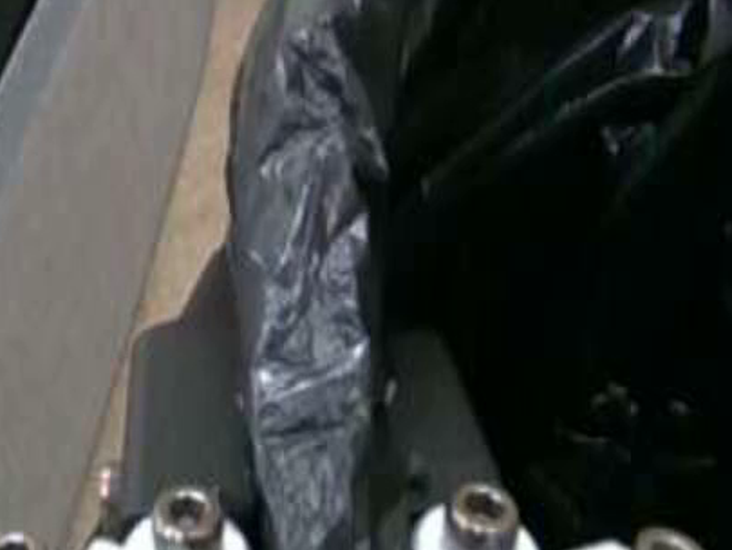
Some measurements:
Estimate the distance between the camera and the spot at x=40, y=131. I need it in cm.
about 59.3 cm
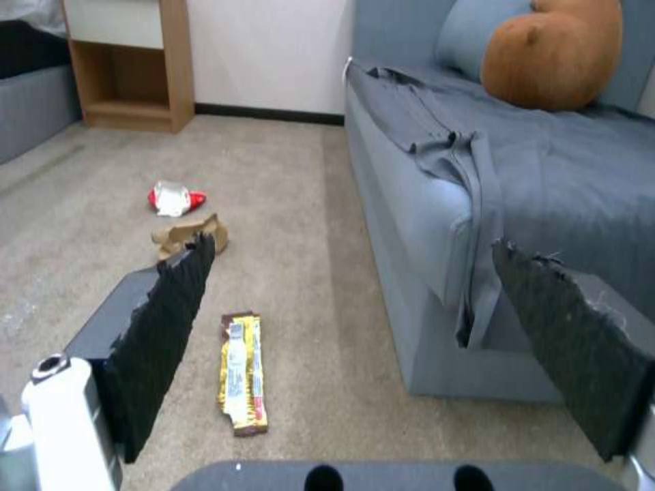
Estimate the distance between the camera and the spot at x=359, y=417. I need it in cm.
about 55.0 cm
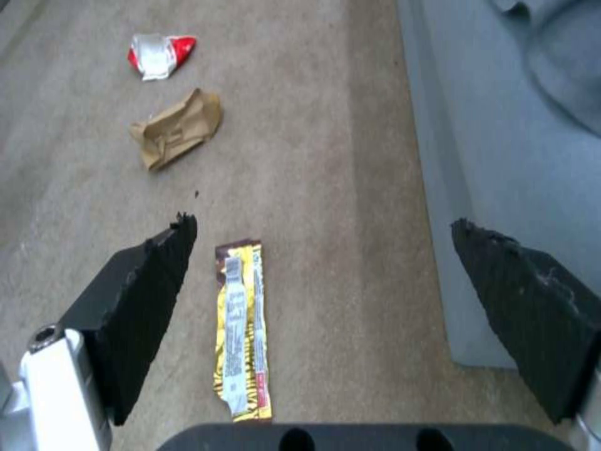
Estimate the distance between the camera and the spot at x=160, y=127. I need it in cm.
about 57.2 cm
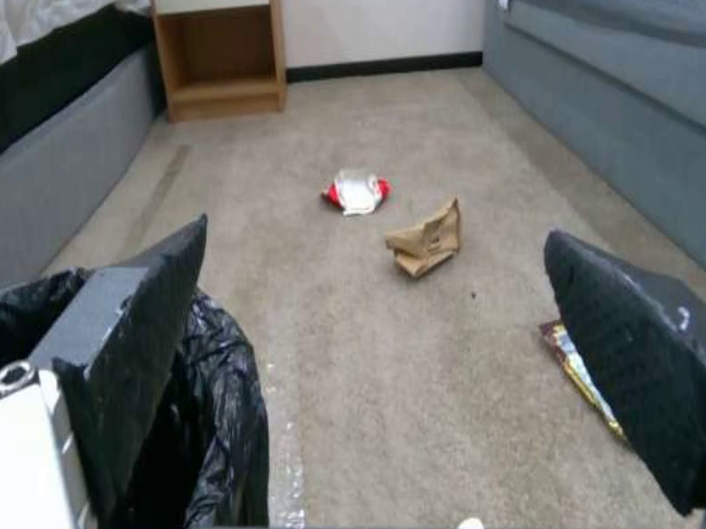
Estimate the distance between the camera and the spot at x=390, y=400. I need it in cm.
about 61.5 cm
